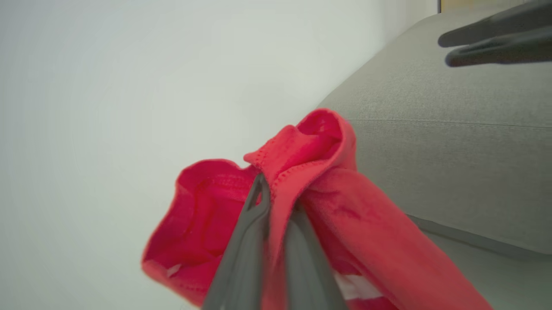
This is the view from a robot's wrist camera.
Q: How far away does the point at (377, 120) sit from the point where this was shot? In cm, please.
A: Approx. 40.7 cm
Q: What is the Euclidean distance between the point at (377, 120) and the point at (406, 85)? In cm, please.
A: Approx. 9.4 cm
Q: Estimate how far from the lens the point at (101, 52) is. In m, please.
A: Approx. 0.295 m
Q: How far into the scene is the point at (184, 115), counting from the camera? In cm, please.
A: Approx. 39.1 cm
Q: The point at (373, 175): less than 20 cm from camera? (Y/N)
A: N
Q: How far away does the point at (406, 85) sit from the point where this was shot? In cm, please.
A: Approx. 41.1 cm
